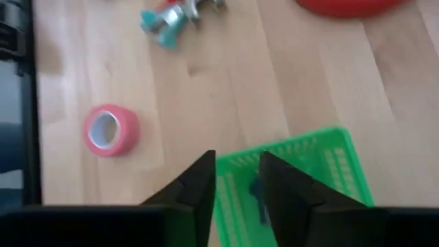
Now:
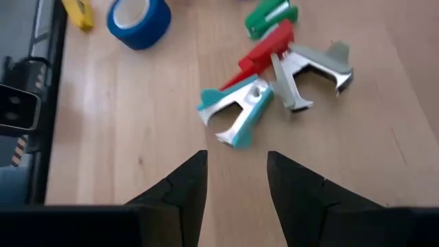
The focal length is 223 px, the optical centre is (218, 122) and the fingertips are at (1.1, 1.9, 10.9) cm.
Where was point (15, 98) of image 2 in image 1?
[3, 29]
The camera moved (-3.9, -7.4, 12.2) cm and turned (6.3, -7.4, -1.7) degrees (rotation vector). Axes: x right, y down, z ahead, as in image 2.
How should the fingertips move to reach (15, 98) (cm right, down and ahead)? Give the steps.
In image 1: (3, 29)
Lens distortion: small
Corrected for the turn = (3, 29) rotated by (-6.3, 7.4, 1.7) degrees = (61, 59)
Parallax in x = 61 - 15 = 46 px
Pixels from centre = 61 - 218 = -157 px
Depth = (focal length * move right - pixels from centre * move ahead) / parallax = (223 * (-3.9) - (-157) * 12.2) / 46 = (-869.7 - (-1915.4)) / 46 = 1045.7 / 46 = 22.7 cm
Right of the camera: about -20.9 cm
Down from the camera: about -2.5 cm
From the fingertips = (right, down, depth) - fingertips = (-20.9, -2.5, 22.7) - (1.1, 1.9, 10.9) = (-22.0, -4.4, 11.8) cm
Would the fingertips close on that exact spot? no
